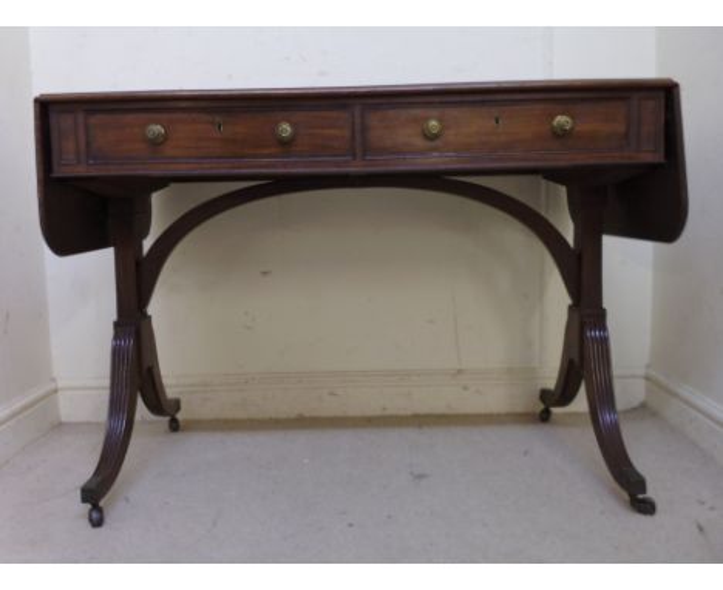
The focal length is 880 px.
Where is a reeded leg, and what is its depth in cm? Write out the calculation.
Pixel: (595, 348)
Endpoints: (573, 187), (638, 512)
Apparent size = √((638 − 573)² + (512 − 187)²) = 331 px
True size ≈ 59.0 cm
Depth = focal length × true size / apparent size = 880 × 59.0 / 331 = 156.9 cm
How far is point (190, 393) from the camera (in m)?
1.87
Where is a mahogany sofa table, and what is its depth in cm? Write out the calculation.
Pixel: (365, 153)
Endpoints: (40, 204), (685, 190)
Apparent size = √((685 − 40)² + (204 − 190)²) = 645 px
True size ≈ 101.1 cm
Depth = focal length × true size / apparent size = 880 × 101.1 / 645 = 137.9 cm
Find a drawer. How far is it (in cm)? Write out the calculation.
Pixel: (502, 128)
Endpoints: (366, 132), (660, 110)
Apparent size = √((660 − 366)² + (132 − 110)²) = 295 px
True size ≈ 45.9 cm
Depth = focal length × true size / apparent size = 880 × 45.9 / 295 = 136.9 cm
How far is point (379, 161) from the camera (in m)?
1.37
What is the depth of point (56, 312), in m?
1.86
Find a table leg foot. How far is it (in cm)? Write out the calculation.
Pixel: (115, 419)
Endpoints: (95, 525), (133, 323)
Apparent size = √((133 − 95)² + (525 − 323)²) = 206 px
True size ≈ 35.8 cm
Depth = focal length × true size / apparent size = 880 × 35.8 / 206 = 152.9 cm
